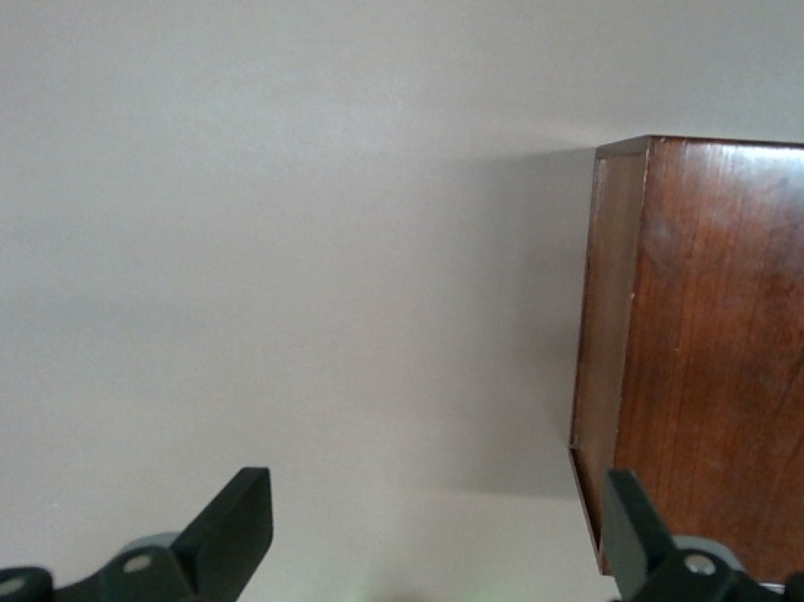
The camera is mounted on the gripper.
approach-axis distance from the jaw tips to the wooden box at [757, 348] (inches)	9.8
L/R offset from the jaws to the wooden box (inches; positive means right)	+8.6
